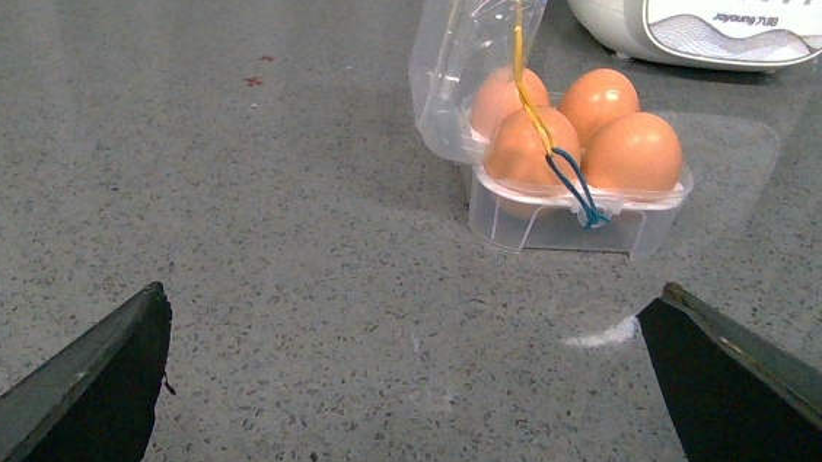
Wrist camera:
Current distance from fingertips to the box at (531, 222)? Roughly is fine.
The fingertips are 17 cm from the box at (531, 222).
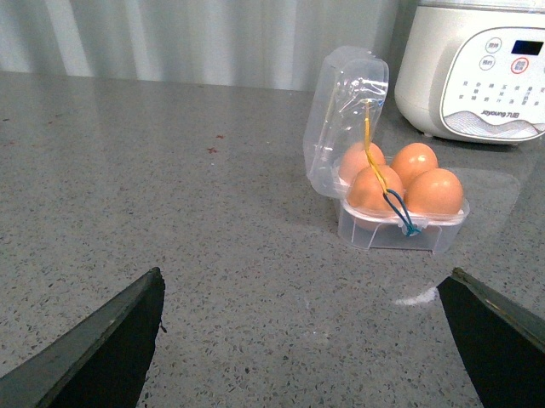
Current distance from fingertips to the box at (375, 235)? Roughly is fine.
The fingertips are 18 cm from the box.
